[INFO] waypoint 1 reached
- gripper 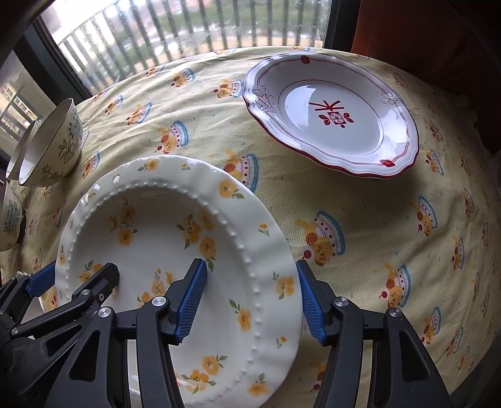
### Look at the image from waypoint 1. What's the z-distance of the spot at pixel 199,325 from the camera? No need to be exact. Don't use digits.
one hundred eighteen millimetres

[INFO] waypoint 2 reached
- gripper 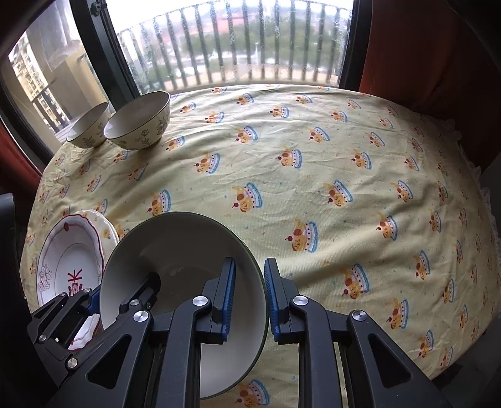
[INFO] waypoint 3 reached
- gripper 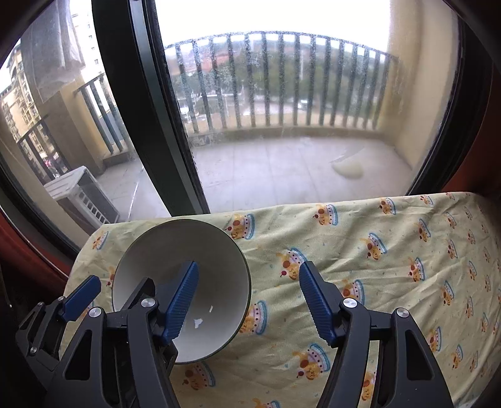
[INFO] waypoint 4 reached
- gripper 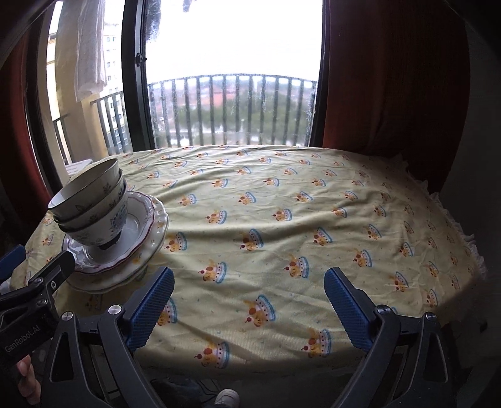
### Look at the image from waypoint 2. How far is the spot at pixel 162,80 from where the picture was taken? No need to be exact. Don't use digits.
five hundred three millimetres

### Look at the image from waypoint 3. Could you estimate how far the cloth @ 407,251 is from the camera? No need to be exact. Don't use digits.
two hundred six millimetres

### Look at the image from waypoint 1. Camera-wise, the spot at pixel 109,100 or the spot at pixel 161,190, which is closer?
the spot at pixel 161,190

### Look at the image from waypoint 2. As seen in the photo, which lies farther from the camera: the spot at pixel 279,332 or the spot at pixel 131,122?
the spot at pixel 131,122

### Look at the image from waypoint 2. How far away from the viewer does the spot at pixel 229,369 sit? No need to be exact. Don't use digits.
eighty-three millimetres

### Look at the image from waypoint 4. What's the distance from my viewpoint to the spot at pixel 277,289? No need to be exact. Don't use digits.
two hundred thirty-five millimetres

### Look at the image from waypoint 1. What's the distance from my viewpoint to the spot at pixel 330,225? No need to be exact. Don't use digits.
one hundred thirty-seven millimetres

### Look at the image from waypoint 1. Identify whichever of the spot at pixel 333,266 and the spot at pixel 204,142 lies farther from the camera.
the spot at pixel 204,142

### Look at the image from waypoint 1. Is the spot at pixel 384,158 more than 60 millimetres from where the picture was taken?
yes

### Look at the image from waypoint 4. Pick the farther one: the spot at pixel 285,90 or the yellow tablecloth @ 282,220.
the spot at pixel 285,90

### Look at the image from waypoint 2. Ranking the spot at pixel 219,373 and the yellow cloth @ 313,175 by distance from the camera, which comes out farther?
the yellow cloth @ 313,175

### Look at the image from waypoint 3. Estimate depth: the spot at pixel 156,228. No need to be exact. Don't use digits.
one hundred seventy-five millimetres

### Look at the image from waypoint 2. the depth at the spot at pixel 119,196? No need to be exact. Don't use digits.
two hundred forty-seven millimetres

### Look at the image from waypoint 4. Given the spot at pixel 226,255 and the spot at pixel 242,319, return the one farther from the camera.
the spot at pixel 226,255

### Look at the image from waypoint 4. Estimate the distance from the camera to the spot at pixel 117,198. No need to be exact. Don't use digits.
two hundred six millimetres

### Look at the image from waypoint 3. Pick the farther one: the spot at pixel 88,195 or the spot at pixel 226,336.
the spot at pixel 88,195

